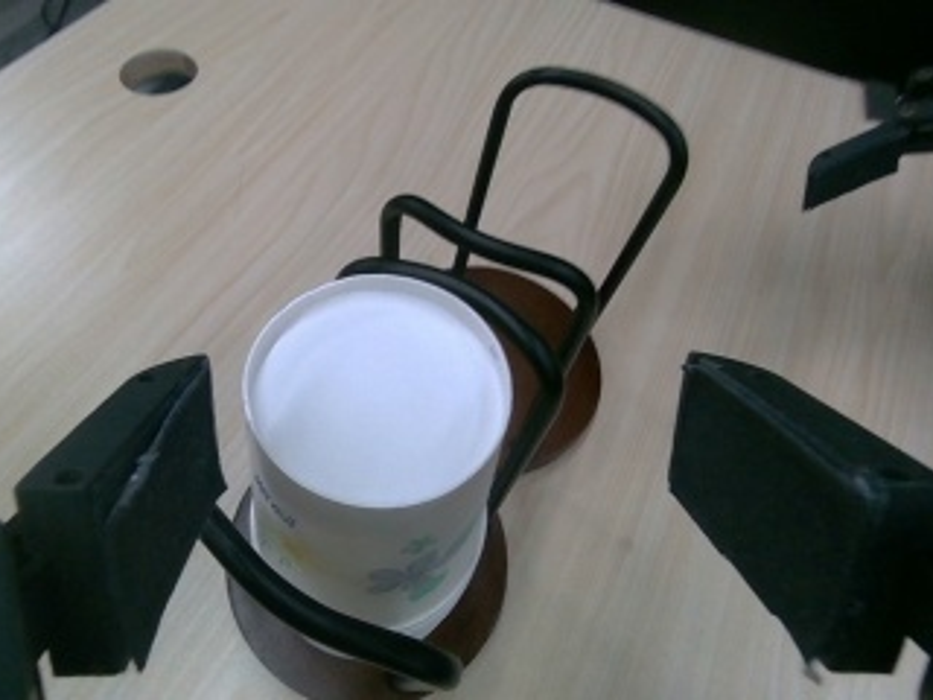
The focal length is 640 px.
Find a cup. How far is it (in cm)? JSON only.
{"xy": [377, 398], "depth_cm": 13.0}
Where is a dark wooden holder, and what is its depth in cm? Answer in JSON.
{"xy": [459, 637], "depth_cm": 22.6}
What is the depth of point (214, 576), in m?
0.24
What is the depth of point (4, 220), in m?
0.34
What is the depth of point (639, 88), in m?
0.42
